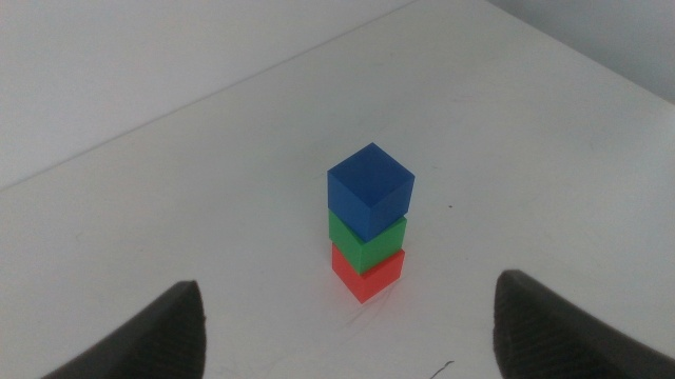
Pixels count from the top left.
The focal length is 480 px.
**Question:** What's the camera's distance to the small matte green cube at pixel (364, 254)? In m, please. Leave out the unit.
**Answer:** 0.41

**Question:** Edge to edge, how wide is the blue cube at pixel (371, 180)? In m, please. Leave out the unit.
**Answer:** 0.07

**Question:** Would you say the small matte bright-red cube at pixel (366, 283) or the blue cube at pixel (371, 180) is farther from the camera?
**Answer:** small matte bright-red cube

